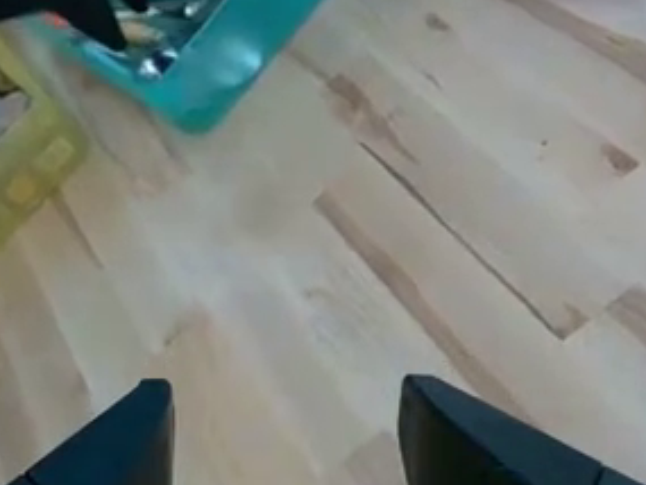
1. distance from camera to the spot at pixel 576,184? Tell me briefly.
38.9 centimetres, roughly.
2. If you stretched a string from the spot at pixel 366,313 straight to the spot at pixel 182,288, how long would it be? Tell me briefly.
Just about 11.9 centimetres.
3. If I'm looking through this camera, how far away is the spot at pixel 336,66? Tell me briefly.
Somewhere near 48.2 centimetres.
4. Depth-wise, how much farther is the spot at pixel 182,288 than the spot at pixel 542,413? Answer in a sentence.
It's 10.2 centimetres deeper.
5. How far is the spot at pixel 386,341 from me, looking through this camera? Tell me briefly.
Close to 38.5 centimetres.
6. What distance is the spot at pixel 366,313 from the camera at? Tell me briefly.
Approximately 39.7 centimetres.
7. Camera-to-spot at pixel 107,393 range? Tell me briefly.
About 43.1 centimetres.
